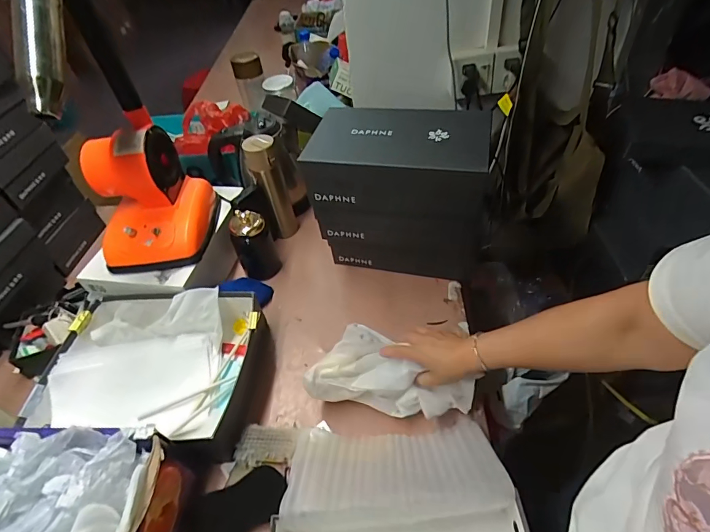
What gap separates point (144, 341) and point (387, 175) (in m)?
0.504

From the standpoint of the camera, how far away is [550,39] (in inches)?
32.33

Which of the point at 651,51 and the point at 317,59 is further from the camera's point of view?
the point at 317,59

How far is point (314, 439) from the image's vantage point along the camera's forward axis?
0.614 meters

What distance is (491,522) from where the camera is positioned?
0.515 metres

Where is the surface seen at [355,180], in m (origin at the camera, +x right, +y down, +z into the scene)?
(0.002, -0.138, 0.645)

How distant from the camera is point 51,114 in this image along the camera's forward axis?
52.0 centimetres

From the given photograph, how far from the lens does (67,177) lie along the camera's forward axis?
3.052ft

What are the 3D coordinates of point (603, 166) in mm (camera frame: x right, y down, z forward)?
(543, -218, 856)

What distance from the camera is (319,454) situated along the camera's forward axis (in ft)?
1.972

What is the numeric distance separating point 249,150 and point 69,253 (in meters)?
0.506

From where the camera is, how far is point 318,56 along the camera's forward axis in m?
1.225

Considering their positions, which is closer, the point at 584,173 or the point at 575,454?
the point at 584,173

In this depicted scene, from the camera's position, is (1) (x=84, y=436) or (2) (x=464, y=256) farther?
(2) (x=464, y=256)

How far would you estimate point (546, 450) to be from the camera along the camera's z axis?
1140 millimetres

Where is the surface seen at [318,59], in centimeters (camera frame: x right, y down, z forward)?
(-11.2, -63.8, 122.4)

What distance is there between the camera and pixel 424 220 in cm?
67.7

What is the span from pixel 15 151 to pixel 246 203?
42.9cm

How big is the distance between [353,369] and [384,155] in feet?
1.170

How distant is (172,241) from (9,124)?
0.381m

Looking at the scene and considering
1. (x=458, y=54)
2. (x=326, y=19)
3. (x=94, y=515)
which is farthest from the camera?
(x=326, y=19)

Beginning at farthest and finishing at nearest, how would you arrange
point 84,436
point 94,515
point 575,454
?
point 575,454, point 84,436, point 94,515

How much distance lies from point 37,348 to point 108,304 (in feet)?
0.516
